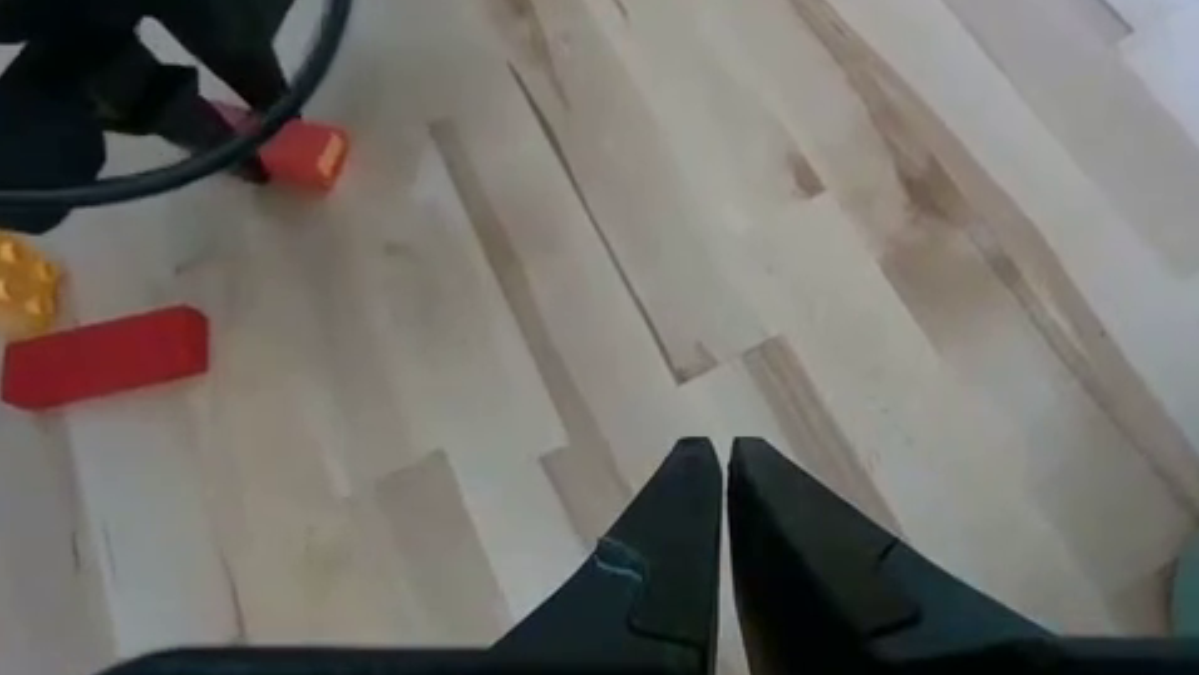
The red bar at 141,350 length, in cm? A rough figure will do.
Around 8 cm long.
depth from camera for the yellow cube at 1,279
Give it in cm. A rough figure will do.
31 cm.
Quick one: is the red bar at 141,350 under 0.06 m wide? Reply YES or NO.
YES
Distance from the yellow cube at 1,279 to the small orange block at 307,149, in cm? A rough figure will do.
Around 12 cm.
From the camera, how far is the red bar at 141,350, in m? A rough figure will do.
It's about 0.31 m away.
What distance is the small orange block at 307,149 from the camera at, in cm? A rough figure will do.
Somewhere near 34 cm.
